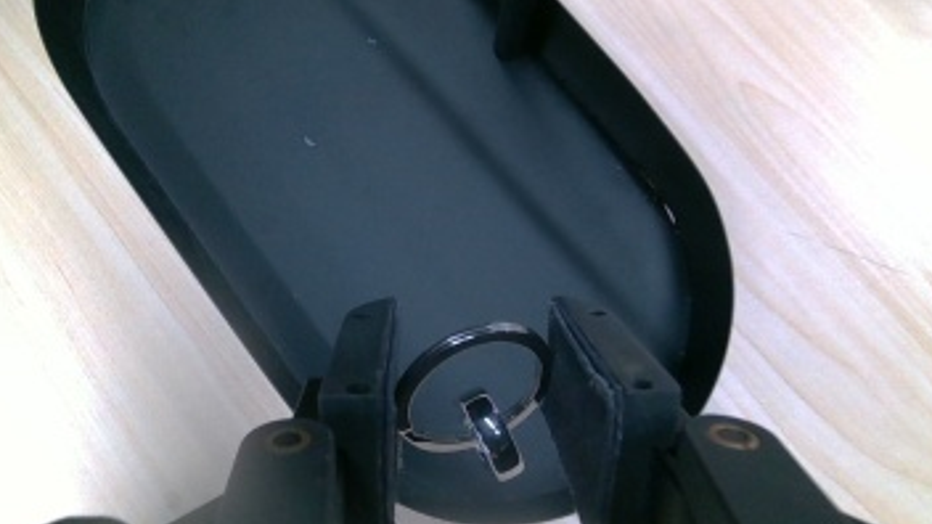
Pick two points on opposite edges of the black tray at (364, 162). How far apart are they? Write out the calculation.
Actual size ≈ 20.5 cm
Edges: (146, 202), (710, 202)
Apparent size = 710 − 146 = 564 px
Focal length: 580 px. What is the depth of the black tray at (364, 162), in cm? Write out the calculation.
Distance from the camera = focal length × actual size / apparent size = 580 × 20.5 / 564 = 21.1 cm
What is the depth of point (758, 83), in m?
0.23
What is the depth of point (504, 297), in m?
0.22
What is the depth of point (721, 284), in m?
0.19
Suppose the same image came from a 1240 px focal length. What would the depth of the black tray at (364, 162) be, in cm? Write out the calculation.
Distance from the camera = focal length × actual size / apparent size = 1240 × 20.5 / 564 = 45.1 cm
